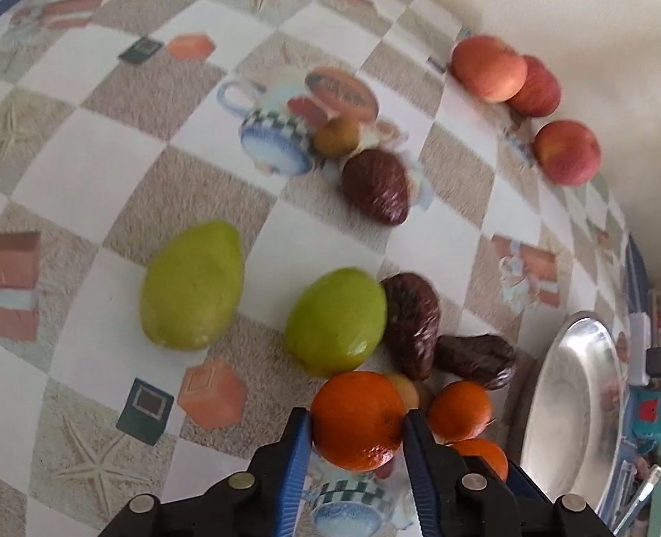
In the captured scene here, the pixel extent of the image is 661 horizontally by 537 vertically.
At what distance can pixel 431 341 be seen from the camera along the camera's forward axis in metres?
0.155

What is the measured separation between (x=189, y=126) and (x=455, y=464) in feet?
0.603

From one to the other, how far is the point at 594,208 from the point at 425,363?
1.317ft

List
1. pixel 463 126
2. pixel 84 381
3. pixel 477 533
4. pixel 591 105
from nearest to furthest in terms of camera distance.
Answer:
1. pixel 477 533
2. pixel 84 381
3. pixel 463 126
4. pixel 591 105

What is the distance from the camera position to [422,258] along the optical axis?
0.195m

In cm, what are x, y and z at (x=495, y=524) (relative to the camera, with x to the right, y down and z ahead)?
(3.4, 5.2, 4.9)

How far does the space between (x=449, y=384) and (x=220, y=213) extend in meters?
0.144

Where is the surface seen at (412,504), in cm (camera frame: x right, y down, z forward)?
(4.6, 13.1, 15.2)

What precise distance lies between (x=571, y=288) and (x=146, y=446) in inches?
13.65

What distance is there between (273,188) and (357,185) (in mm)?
42

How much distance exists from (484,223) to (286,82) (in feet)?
0.535

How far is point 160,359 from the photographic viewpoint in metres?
0.123

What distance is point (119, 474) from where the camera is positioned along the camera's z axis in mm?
101

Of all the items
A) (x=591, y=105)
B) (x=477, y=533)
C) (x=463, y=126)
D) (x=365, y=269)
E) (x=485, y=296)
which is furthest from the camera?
(x=591, y=105)

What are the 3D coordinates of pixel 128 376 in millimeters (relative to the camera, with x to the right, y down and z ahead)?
(-84, 40, 115)

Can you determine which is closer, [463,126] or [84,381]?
[84,381]

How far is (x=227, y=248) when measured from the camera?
120 millimetres

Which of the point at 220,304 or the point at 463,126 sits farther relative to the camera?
the point at 463,126

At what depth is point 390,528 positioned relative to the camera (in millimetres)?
143

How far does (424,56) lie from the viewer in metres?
0.252

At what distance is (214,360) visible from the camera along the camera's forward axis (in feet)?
0.437

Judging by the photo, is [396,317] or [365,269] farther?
[365,269]

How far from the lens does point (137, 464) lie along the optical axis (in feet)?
0.348
